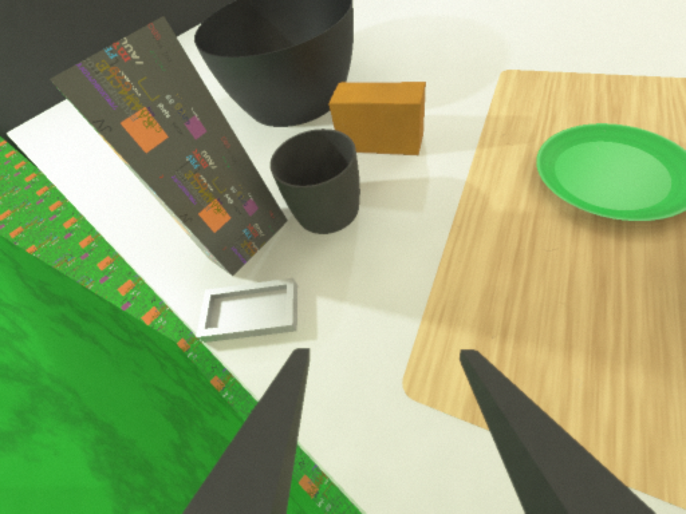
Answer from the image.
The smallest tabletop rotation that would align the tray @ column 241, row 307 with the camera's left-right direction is 4°.
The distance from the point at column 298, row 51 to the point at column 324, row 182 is 18.0 cm.
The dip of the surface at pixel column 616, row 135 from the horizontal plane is 24°.
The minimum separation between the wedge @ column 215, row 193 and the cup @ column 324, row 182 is 1.0 cm.
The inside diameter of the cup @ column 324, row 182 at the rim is 7.5 cm.
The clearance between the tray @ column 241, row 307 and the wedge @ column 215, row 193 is 2.0 cm.
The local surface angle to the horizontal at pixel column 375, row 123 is 90°.
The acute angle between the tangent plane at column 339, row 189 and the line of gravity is 1°.
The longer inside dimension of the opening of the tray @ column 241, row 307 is 7.2 cm.
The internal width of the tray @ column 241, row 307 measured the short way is 3.3 cm.
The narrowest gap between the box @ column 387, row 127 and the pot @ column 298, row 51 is 3.1 cm.
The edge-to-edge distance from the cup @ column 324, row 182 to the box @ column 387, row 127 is 5.2 cm.
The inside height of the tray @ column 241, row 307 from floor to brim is 0.8 cm.
